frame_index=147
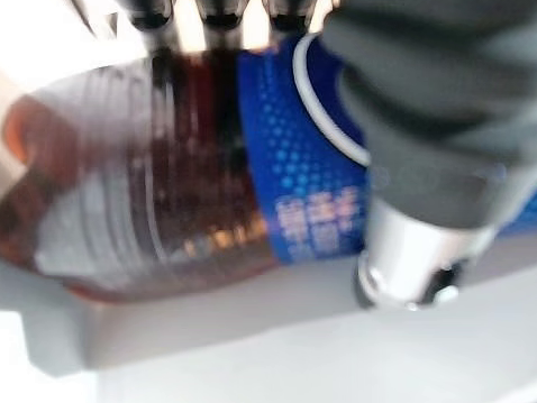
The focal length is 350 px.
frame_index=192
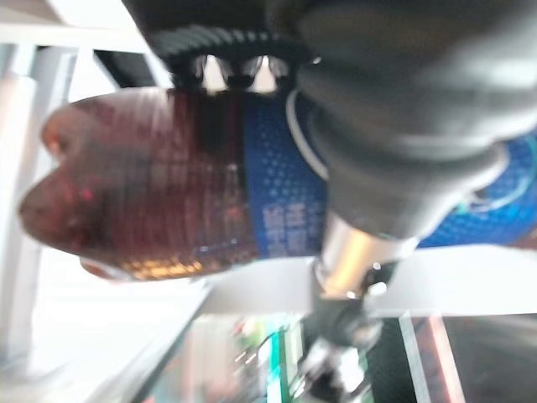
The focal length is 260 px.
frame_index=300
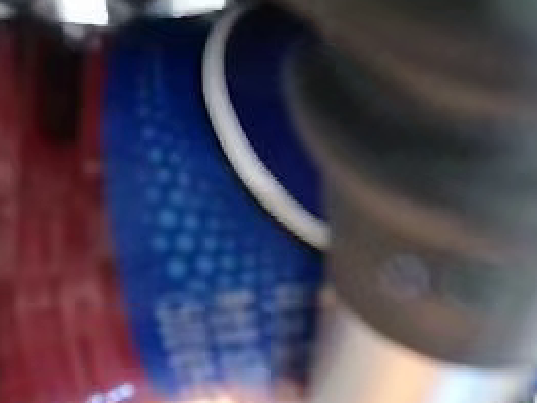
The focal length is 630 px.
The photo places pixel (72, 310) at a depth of 8 cm.
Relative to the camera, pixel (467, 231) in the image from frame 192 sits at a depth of 10 cm.
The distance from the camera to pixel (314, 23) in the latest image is 7 cm.
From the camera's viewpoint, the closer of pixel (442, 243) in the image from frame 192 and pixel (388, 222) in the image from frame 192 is pixel (388, 222) in the image from frame 192.
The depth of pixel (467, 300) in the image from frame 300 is 7 cm.
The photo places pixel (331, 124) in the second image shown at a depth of 6 cm.
